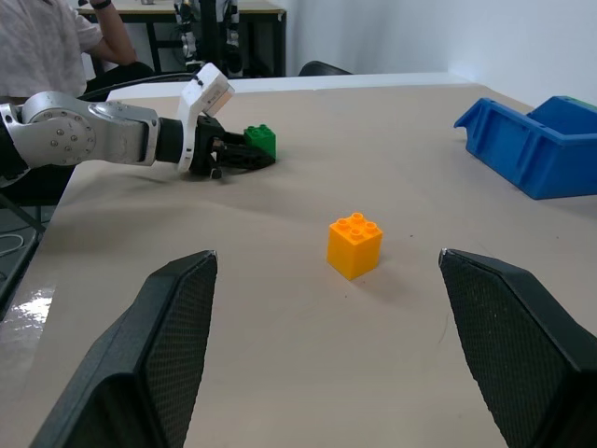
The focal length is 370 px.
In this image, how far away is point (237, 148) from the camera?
0.42 metres

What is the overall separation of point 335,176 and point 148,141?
0.21 metres

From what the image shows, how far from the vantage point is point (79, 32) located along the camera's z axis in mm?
1045

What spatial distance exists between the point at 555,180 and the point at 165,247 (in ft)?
1.33

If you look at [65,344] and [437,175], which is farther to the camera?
[437,175]

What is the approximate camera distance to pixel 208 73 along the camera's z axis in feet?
1.28

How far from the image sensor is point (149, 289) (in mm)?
73

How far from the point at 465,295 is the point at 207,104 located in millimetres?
359

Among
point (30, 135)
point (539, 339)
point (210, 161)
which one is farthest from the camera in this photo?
point (210, 161)

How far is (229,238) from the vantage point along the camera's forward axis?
1.104 feet

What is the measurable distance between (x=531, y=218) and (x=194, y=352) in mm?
394

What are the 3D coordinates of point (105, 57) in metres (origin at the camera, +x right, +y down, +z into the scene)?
(-0.602, -0.532, 1.163)

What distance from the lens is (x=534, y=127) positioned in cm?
39.4

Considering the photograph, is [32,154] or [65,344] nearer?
[65,344]

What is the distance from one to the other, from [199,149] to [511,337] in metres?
0.38

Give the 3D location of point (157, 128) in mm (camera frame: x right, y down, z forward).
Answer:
(-142, -99, 378)

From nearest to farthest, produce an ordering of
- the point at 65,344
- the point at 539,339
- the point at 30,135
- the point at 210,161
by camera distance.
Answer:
the point at 539,339 < the point at 65,344 < the point at 30,135 < the point at 210,161

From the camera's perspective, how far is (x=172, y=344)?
0.224ft

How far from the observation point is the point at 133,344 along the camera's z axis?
6.1 cm

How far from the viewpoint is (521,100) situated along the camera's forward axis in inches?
27.85

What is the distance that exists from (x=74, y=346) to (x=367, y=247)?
0.702 ft

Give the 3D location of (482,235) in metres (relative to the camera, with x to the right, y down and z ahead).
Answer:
(0.176, 0.010, 0.349)

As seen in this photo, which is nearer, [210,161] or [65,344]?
[65,344]
